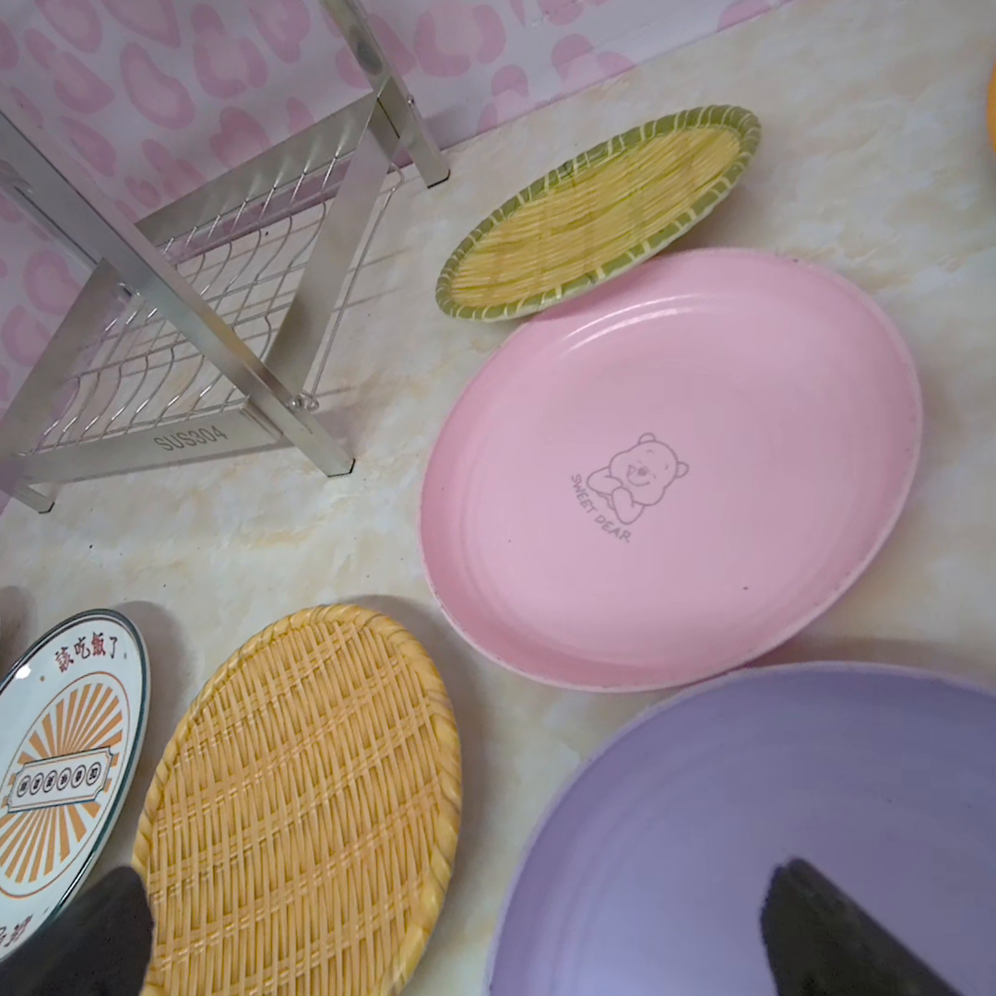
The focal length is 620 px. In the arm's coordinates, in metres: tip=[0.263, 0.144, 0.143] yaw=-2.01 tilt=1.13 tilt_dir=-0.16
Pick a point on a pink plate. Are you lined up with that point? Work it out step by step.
Pink plate: at (676, 450)
Where the gripper would land if lowered straight down: (676, 953)
Error right in the picture ≈ 0.035 m
Error up in the picture ≈ 0.175 m
Picture right, in the arm's axes = (cos(yaw), sin(yaw)) = (cos(-2.01), sin(-2.01)) = (-0.425, -0.905)
Picture up, in the arm's axes = (-sin(yaw), cos(yaw)) = (0.905, -0.425)
Move = error right * picture right + error up * picture up = 0.035 * (-0.425, -0.905) + 0.175 * (0.905, -0.425) = (0.143, -0.106) m
Target = tip + move = (0.263, 0.144) + (0.143, -0.106) = (0.406, 0.038) m
Length of the move = sqrt(0.143^2 + (-0.106)^2) = 0.178 m
Lined up (within 0.02 m)? 0.178 >= 0.02, so no
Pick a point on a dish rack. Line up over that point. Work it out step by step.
Dish rack: at (203, 304)
Where the gripper would land if lowered straight down: (676, 953)
Error right in the picture ≈ -0.147 m
Error up in the picture ≈ 0.246 m
Picture right, in the arm's axes = (cos(yaw), sin(yaw)) = (cos(-2.01), sin(-2.01)) = (-0.425, -0.905)
Picture up, in the arm's axes = (-sin(yaw), cos(yaw)) = (0.905, -0.425)
Move = error right * picture right + error up * picture up = -0.147 * (-0.425, -0.905) + 0.246 * (0.905, -0.425) = (0.285, 0.028) m
Target = tip + move = (0.263, 0.144) + (0.285, 0.028) = (0.548, 0.172) m
Length of the move = sqrt(0.285^2 + 0.028^2) = 0.286 m
Lined up before the move (within 0.02 m)? 0.286 >= 0.02, so no
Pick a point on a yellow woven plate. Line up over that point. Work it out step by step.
Yellow woven plate: at (295, 842)
Where the gripper would land if lowered straight down: (676, 953)
Error right in the picture ≈ -0.154 m
Error up in the picture ≈ 0.040 m
Picture right, in the arm's axes = (cos(yaw), sin(yaw)) = (cos(-2.01), sin(-2.01)) = (-0.425, -0.905)
Picture up, in the arm's axes = (-sin(yaw), cos(yaw)) = (0.905, -0.425)
Move = error right * picture right + error up * picture up = -0.154 * (-0.425, -0.905) + 0.040 * (0.905, -0.425) = (0.102, 0.122) m
Target = tip + move = (0.263, 0.144) + (0.102, 0.122) = (0.365, 0.266) m
Length of the move = sqrt(0.102^2 + 0.122^2) = 0.159 m
Lined up before the move (within 0.02 m)? 0.159 >= 0.02, so no
